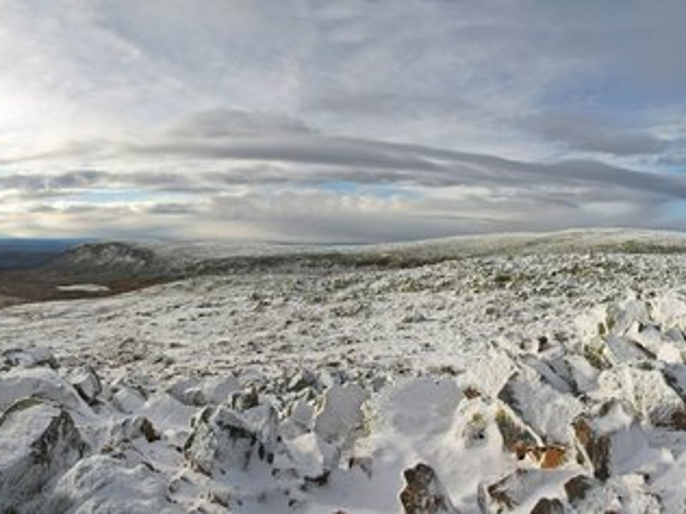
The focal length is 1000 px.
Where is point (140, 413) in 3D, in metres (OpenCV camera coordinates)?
(-2.42, 1.93, 12.73)

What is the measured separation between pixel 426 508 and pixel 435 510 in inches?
3.5

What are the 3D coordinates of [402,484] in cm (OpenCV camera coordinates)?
(68, 237, 1036)

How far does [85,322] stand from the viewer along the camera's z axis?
35.2 m

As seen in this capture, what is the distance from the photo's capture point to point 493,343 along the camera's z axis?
14708 millimetres

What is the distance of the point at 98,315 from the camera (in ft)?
121

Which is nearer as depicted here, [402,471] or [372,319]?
[402,471]

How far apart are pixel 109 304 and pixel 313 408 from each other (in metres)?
29.5

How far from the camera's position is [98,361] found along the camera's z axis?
86.8 feet

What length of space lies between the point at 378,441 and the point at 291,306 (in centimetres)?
2539

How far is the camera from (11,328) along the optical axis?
34982 mm

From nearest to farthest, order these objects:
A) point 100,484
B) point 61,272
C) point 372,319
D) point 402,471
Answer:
1. point 100,484
2. point 402,471
3. point 372,319
4. point 61,272

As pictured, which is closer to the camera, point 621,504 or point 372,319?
point 621,504

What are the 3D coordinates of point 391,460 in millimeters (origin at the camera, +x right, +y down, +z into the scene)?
(588, 2218, 10833)

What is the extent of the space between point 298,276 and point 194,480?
41182 mm

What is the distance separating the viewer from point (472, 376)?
1222 centimetres

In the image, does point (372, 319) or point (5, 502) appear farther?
point (372, 319)

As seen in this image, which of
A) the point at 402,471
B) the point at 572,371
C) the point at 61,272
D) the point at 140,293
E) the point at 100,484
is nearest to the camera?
the point at 100,484

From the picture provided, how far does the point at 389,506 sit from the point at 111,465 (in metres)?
2.74

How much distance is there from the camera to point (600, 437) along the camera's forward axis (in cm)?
1052

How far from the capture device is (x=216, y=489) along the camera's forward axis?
9.46 metres

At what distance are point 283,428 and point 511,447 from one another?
2.55 m

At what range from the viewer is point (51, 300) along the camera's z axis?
44.1m
